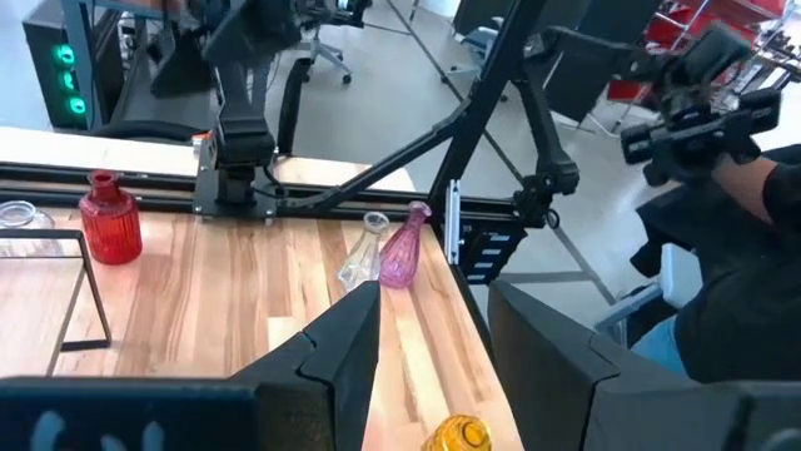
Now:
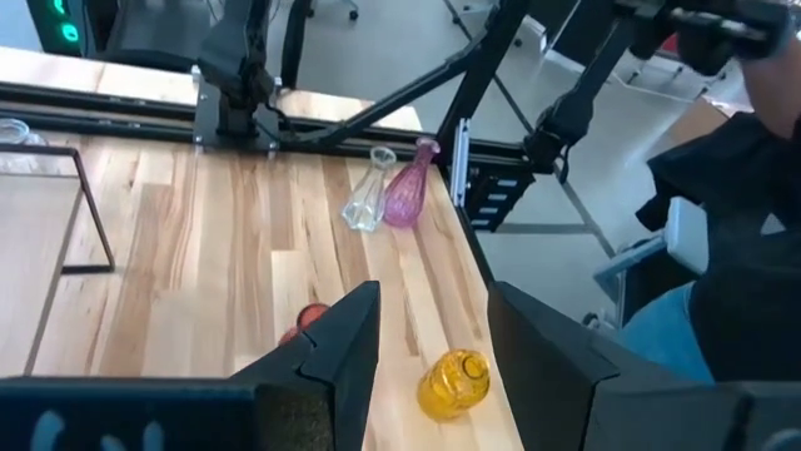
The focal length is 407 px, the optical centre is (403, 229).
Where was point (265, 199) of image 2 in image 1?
[263, 266]
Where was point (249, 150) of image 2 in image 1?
[247, 218]
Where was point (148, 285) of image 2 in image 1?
[144, 358]
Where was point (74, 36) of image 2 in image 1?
[81, 109]
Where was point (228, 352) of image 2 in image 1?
hidden
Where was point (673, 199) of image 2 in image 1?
[665, 246]
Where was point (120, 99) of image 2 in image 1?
[124, 173]
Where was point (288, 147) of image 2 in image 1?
[284, 213]
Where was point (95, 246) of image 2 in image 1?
[93, 321]
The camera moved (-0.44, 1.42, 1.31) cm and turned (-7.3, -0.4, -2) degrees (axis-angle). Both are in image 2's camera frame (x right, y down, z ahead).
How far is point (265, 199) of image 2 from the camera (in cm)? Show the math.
In image 1: (263, 266)
Lens distortion: small
Corrected for the turn = (263, 266) rotated by (7.3, 0.4, 2) degrees = (266, 209)
Shift in y = 209 - 199 = 10 px
Pixels from centre = 209 - 229 = -20 px
Depth = (focal length × move down - pixels from centre × move ahead) / shift = (407 × 1.42 - (-20) × 1.31) / 10 = (577.94 - (-26.2)) / 10 = 604.14 / 10 = 60.4 cm
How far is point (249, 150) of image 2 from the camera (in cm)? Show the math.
In image 1: (247, 218)
Lens distortion: small
Corrected for the turn = (247, 218) rotated by (7.3, 0.4, 2) degrees = (250, 160)
Shift in y = 160 - 150 = 10 px
Pixels from centre = 160 - 229 = -69 px
Depth = (focal length × move down - pixels from centre × move ahead) / shift = (407 × 1.42 - (-69) × 1.31) / 10 = (577.94 - (-90.39)) / 10 = 668.33 / 10 = 66.8 cm
